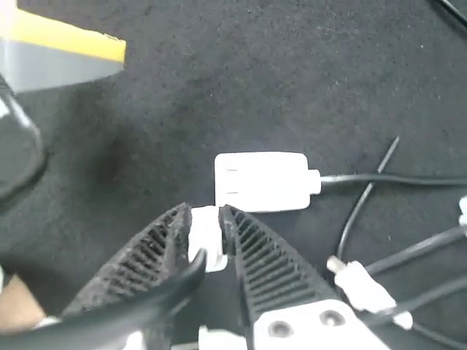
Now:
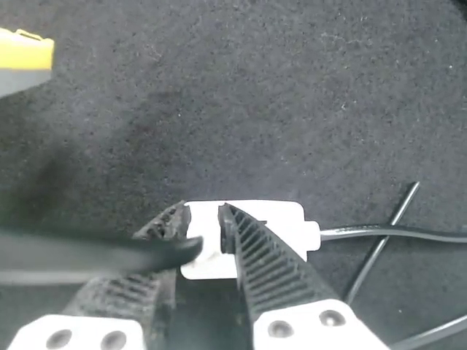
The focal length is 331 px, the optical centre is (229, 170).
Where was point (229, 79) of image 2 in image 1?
[247, 67]
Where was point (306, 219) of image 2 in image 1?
[309, 168]
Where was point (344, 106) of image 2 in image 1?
[337, 82]
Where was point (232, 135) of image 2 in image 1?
[251, 108]
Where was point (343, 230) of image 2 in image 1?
[339, 176]
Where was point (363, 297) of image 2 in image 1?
[358, 227]
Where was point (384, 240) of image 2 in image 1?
[373, 184]
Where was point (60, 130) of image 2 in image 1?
[123, 111]
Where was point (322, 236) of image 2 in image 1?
[322, 182]
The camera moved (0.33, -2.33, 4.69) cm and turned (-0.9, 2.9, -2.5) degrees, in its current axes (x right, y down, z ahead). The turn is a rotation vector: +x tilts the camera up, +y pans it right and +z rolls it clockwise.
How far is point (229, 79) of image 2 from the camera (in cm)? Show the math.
Same point in image 1: (247, 67)
Lens distortion: small
With the camera's turn undone = (247, 67) rotated by (0.9, -2.9, 2.5) degrees = (235, 62)
Disparity in y = 62 - 79 = -17 px
Pixels from centre = 62 - 170 = -108 px
Depth = (focal length * move down - pixels from centre * move ahead) / disparity = (331 * (-2.33) - (-108) * 4.69) / (-17) = (-771.23 - (-506.52)) / (-17) = -264.71 / (-17) = 15.6 cm
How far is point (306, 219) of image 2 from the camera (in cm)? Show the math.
Same point in image 1: (309, 168)
Lens distortion: small
With the camera's turn undone = (309, 168) rotated by (0.9, -2.9, 2.5) degrees = (292, 166)
Disparity in y = 166 - 219 = -53 px
Pixels from centre = 166 - 170 = -4 px
Depth = (focal length * move down - pixels from centre * move ahead) / disparity = (331 * (-2.33) - (-4) * 4.69) / (-53) = (-771.23 - (-18.76)) / (-53) = -752.47 / (-53) = 14.2 cm
